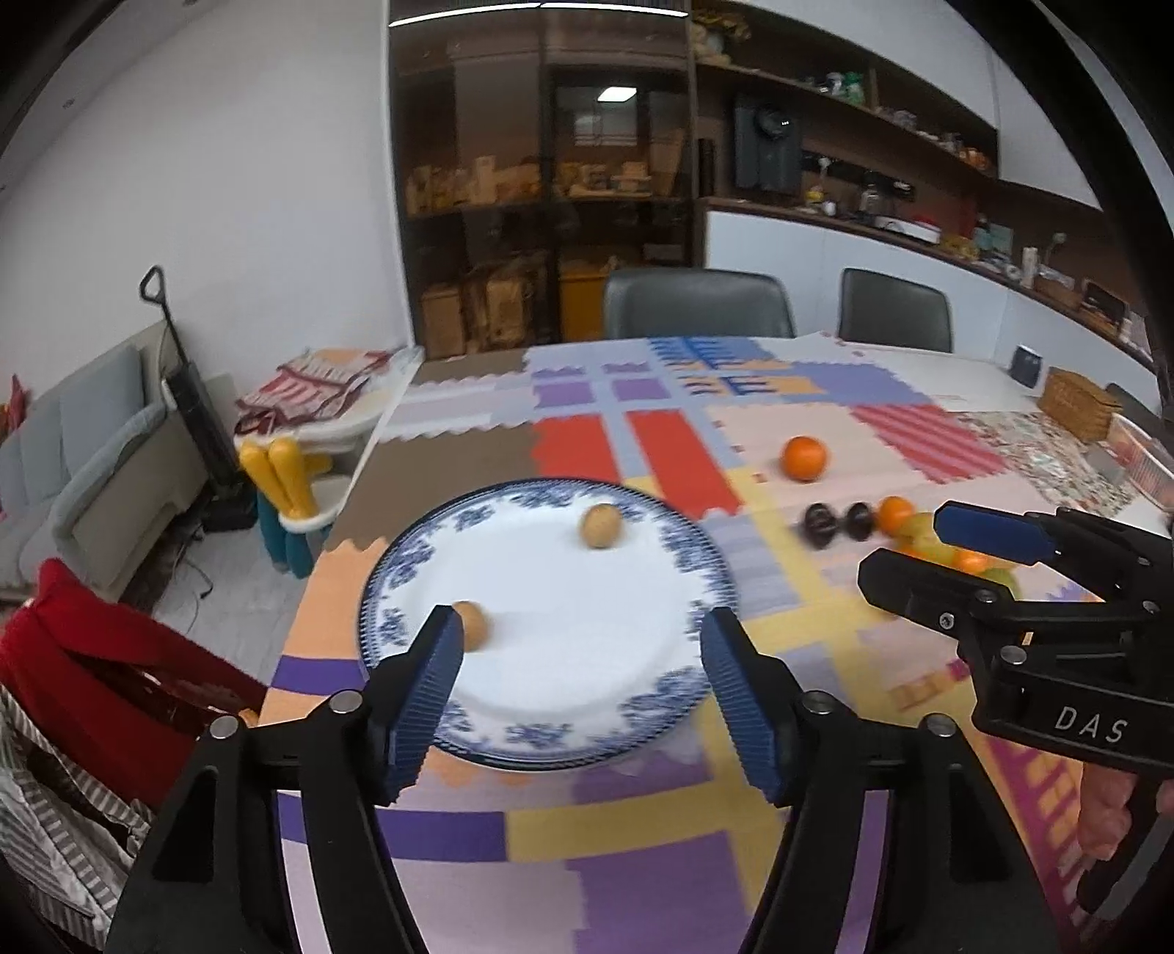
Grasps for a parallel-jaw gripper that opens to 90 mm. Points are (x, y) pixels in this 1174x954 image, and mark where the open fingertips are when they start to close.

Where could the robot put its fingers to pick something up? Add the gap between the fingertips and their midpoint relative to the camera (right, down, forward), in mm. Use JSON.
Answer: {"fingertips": [[785, 518], [849, 543]], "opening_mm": 51, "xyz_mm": [164, 22, 285]}

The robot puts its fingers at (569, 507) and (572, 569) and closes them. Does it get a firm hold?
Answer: No

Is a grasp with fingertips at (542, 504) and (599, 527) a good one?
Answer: No

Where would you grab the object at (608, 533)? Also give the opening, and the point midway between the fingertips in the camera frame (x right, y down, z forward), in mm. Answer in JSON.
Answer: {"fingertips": [[571, 520], [632, 547]], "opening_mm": 48, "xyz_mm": [12, 22, 293]}

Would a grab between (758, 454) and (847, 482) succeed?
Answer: Yes

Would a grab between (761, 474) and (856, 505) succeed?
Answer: No

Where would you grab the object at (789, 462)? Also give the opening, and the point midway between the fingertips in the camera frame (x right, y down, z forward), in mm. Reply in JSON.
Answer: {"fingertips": [[765, 466], [838, 476]], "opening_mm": 67, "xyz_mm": [187, -24, 350]}

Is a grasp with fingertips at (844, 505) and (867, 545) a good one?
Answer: Yes

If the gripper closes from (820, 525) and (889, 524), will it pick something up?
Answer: No

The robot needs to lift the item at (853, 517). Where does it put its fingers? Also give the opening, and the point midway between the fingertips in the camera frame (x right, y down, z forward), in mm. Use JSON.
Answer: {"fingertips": [[842, 506], [871, 543]], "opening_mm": 44, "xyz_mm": [202, 18, 289]}

